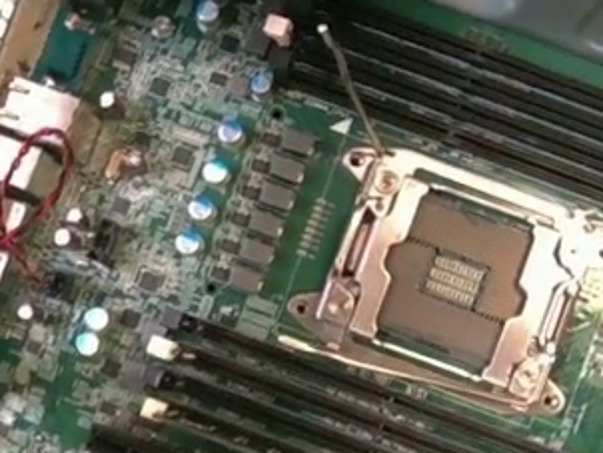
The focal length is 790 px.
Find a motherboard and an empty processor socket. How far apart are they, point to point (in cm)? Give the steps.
Motherboard: pixel (244, 232), depth ≈ 28.1 cm
Empty processor socket: pixel (454, 262), depth ≈ 27.9 cm
Offset across the image ≈ 7.5 cm
Depth offset = 28.1 - 27.9 = 0.2 cm
Total distance = √(offset across the image² + depth offset²) = √(7.5² + 0.2²) = 7.5 cm
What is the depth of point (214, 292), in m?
0.281
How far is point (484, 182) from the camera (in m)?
0.279
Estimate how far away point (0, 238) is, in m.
0.266
